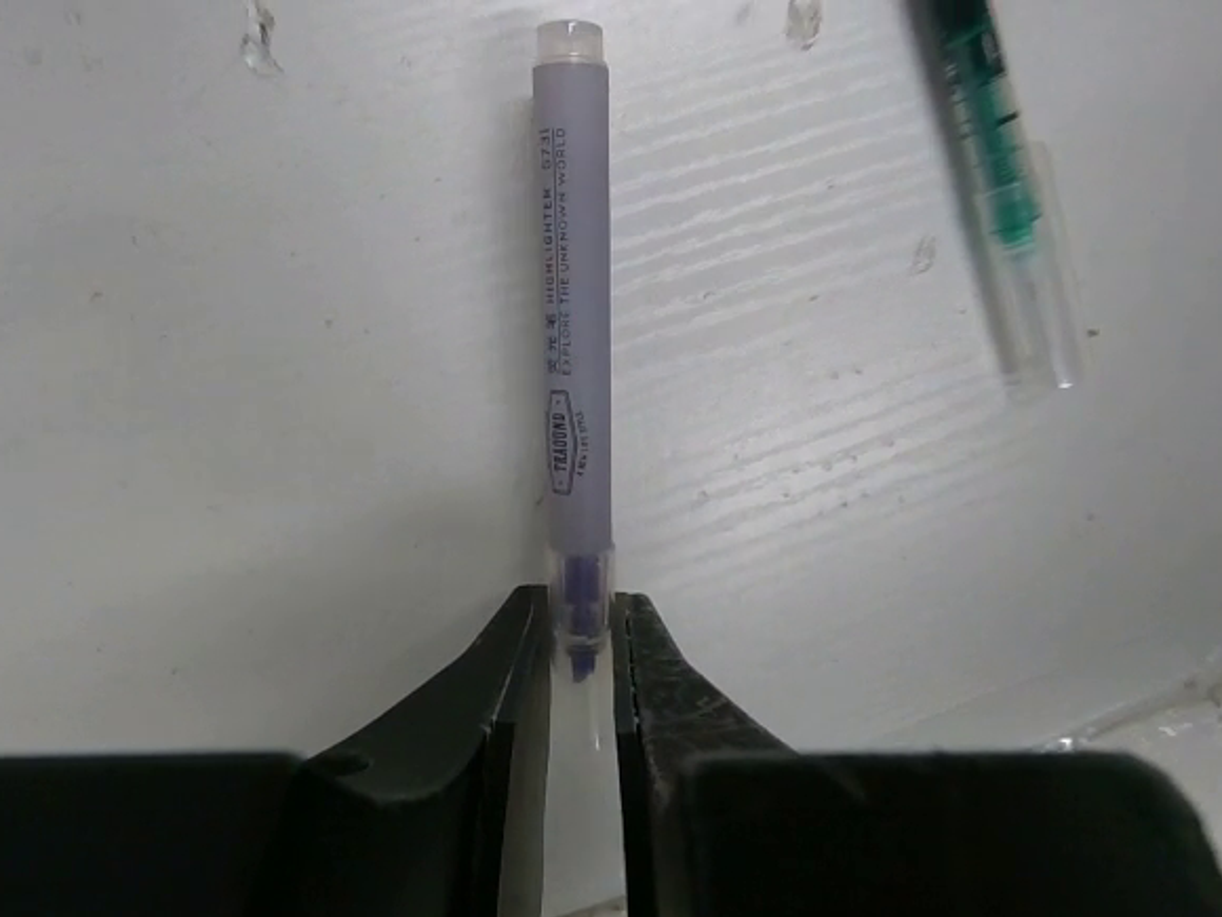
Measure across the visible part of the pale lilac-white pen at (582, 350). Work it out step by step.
Real size ≈ 1.0 cm
Edge pixels: (547, 351), (610, 350)
Size in pixels = √((610 - 547)² + (351 - 350)²) = 63 px
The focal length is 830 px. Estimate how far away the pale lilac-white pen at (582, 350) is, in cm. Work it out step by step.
Depth = focal length × real size / size in pixels = 830 × 1.0 / 63 = 13.2 cm
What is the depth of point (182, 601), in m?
0.15
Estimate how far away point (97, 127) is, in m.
0.13
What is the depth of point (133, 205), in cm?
13.4
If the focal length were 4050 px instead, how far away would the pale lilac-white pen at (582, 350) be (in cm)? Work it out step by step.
Depth = focal length × real size / size in pixels = 4050 × 1.0 / 63 = 64.3 cm
